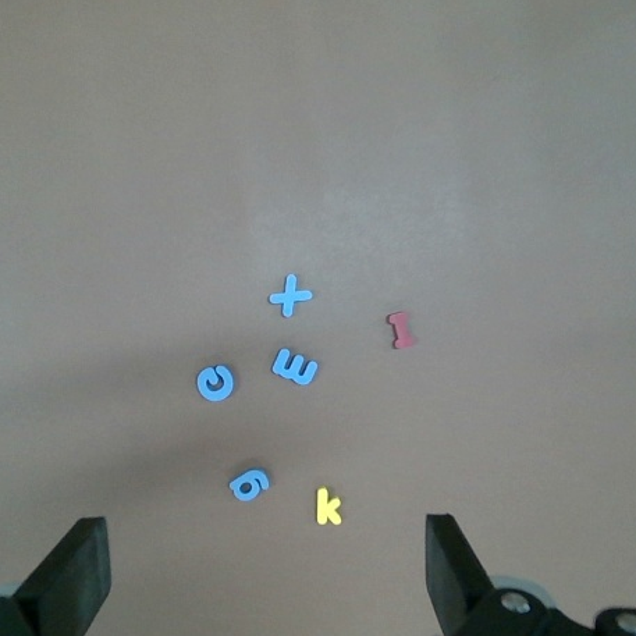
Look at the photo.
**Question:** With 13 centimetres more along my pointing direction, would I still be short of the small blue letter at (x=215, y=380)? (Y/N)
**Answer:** Y

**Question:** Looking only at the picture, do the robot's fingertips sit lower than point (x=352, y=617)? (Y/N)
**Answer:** N

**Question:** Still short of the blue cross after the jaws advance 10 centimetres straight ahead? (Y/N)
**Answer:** Y

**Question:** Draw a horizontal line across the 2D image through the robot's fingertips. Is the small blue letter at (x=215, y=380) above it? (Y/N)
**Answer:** Y

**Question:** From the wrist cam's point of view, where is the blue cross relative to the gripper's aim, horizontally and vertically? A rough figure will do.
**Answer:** Right by 0 centimetres, up by 5 centimetres

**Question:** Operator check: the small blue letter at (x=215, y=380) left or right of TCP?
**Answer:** Left

